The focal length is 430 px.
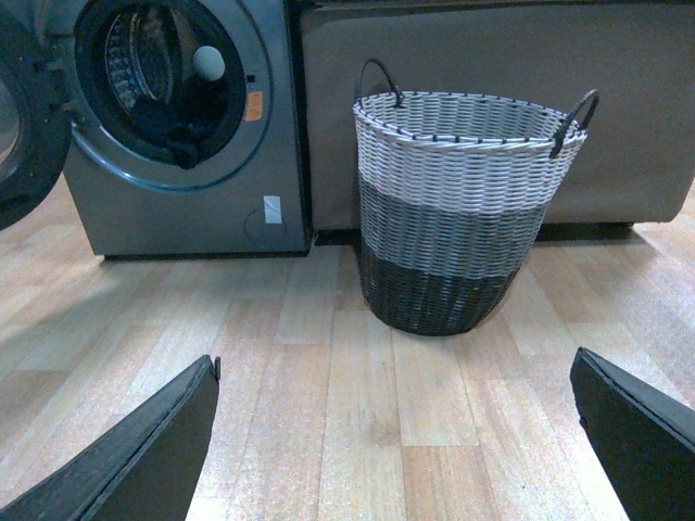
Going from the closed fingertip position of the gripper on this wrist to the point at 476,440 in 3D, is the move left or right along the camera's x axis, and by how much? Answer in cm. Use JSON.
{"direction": "right", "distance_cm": 19.9}

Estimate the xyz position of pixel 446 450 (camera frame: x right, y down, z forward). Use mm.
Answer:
(156, 292, 677)

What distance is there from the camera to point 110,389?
2.637 feet

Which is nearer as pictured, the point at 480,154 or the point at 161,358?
the point at 480,154

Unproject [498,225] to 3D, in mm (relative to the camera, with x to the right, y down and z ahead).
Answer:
(266, -71, 759)

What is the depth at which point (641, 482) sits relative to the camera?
8.1 centimetres

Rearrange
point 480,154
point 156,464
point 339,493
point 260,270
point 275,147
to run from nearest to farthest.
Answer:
1. point 156,464
2. point 339,493
3. point 480,154
4. point 275,147
5. point 260,270

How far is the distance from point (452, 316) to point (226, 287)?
1.808ft

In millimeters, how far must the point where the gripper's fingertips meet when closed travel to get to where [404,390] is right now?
728

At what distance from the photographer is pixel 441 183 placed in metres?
0.738

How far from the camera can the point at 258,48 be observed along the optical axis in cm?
88.8

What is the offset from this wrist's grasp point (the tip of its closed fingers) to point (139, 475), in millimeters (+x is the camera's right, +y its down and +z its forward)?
(-42, 13, -29)

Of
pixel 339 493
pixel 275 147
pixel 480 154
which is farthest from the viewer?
pixel 275 147

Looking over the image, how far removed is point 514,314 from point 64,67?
1093 mm

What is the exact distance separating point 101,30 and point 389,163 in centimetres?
67.7

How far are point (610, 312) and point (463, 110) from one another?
22.03 inches

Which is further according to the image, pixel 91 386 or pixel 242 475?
pixel 91 386

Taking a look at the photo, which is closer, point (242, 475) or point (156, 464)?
point (156, 464)

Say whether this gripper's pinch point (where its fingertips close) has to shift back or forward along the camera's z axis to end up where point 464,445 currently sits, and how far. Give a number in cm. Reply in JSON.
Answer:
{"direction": "forward", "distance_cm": 58.4}

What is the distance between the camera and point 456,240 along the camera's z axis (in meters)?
0.779

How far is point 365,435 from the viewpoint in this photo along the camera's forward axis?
2.312ft

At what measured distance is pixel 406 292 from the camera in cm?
86.8

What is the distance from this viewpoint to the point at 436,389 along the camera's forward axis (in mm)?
793

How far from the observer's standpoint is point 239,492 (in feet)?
2.036

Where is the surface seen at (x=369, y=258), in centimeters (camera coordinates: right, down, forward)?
(4.6, -1.4, 90.9)

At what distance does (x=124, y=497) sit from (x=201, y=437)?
25 mm

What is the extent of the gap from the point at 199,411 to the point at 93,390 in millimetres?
863
